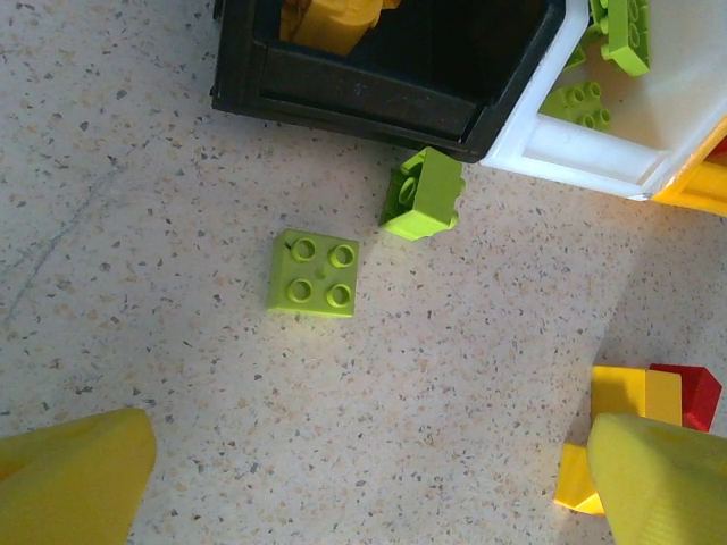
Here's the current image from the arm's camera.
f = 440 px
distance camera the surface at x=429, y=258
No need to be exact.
Close to 0.22 m.

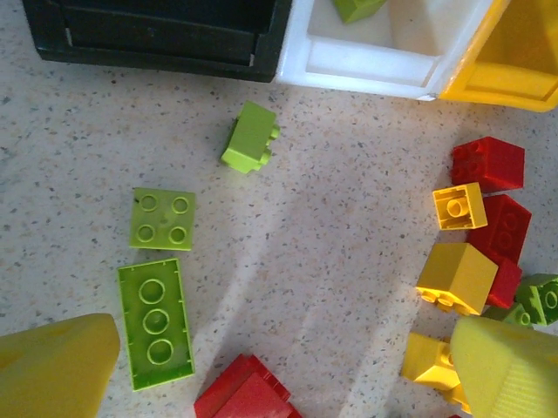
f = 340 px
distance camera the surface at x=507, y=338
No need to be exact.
Close to 0.07 m.

